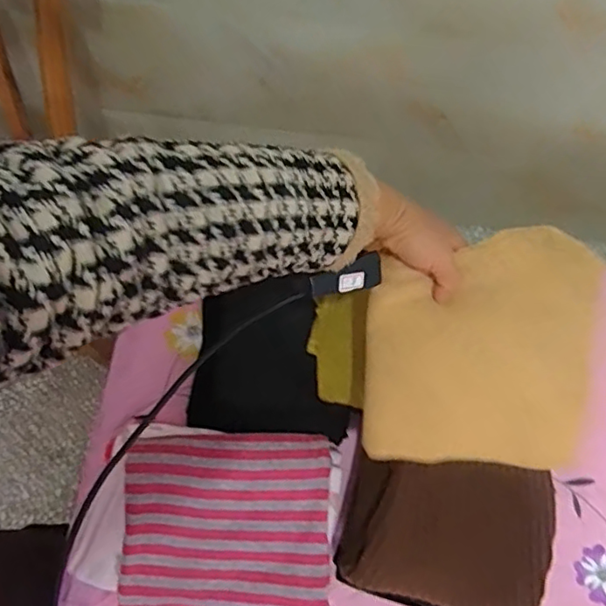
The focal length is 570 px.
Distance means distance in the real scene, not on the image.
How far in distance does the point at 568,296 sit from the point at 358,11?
0.659 m

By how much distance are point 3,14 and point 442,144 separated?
801 mm

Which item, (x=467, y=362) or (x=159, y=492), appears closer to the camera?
(x=467, y=362)

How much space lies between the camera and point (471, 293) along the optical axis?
20.13 inches

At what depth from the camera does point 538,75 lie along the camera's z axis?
92.8 centimetres

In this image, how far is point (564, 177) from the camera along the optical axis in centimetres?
112.3

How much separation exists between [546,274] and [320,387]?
0.893 ft

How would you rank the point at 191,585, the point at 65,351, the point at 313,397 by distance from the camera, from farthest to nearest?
1. the point at 313,397
2. the point at 191,585
3. the point at 65,351

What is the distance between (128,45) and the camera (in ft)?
3.028

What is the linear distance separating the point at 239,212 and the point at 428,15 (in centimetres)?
74.2

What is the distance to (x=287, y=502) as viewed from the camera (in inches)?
23.41

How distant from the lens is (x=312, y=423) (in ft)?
2.206

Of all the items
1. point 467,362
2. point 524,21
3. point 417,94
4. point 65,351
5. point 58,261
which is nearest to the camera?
point 58,261

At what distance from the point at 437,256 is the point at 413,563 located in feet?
1.062

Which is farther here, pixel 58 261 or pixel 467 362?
pixel 467 362

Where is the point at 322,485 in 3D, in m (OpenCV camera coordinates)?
(0.020, 0.187, 0.598)

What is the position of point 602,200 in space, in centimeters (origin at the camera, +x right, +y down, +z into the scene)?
(62.1, -21.3, 119.5)

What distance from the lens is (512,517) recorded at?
0.578m

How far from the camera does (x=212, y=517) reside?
1.926ft

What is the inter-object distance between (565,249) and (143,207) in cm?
37.3

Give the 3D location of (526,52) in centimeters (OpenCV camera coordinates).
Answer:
(35.5, -39.8, 90.1)

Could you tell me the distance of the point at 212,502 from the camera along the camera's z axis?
23.19 inches

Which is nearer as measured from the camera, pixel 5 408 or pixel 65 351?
pixel 65 351
